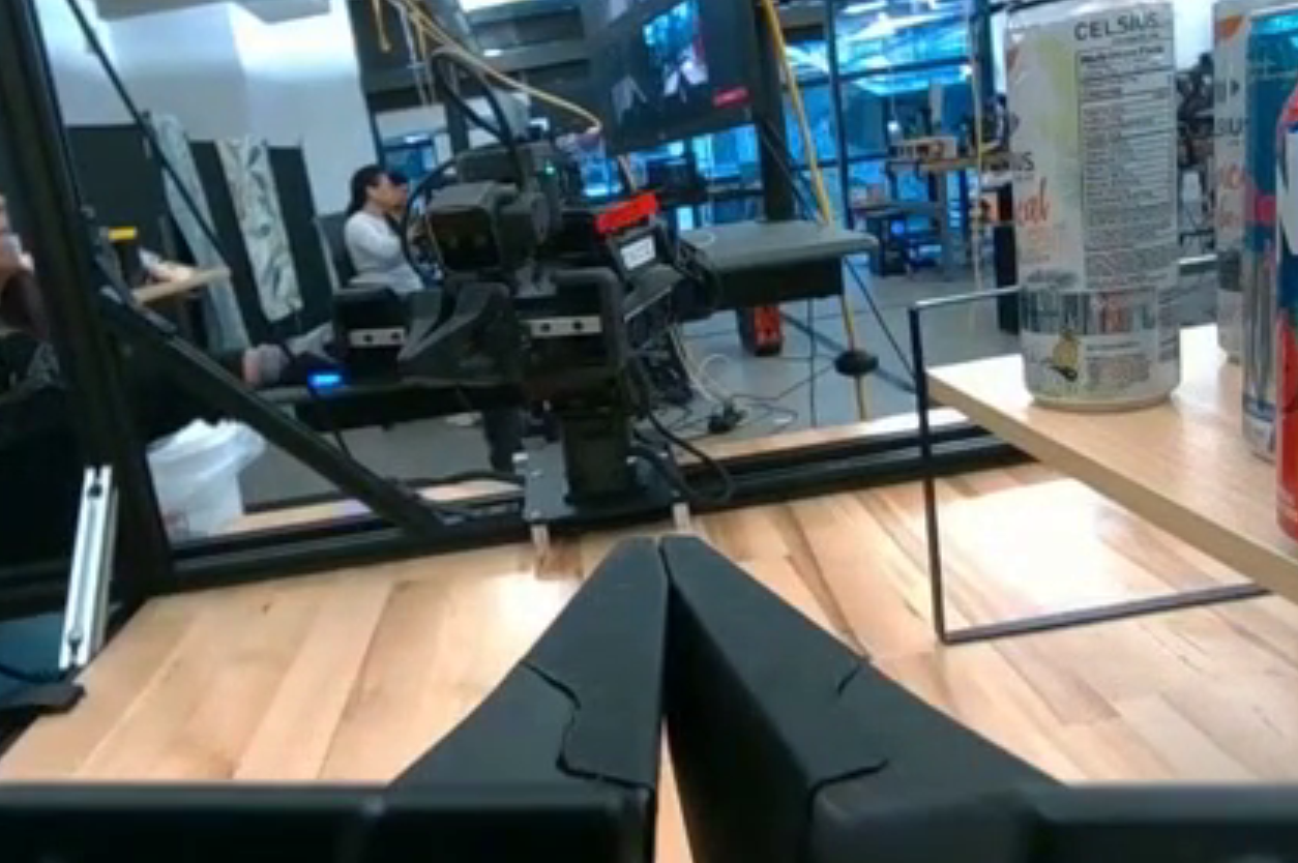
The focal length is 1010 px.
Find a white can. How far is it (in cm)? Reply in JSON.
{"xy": [1088, 35], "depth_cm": 36.1}
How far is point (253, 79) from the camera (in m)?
5.035
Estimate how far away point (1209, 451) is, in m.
0.327
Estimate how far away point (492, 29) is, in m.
4.906
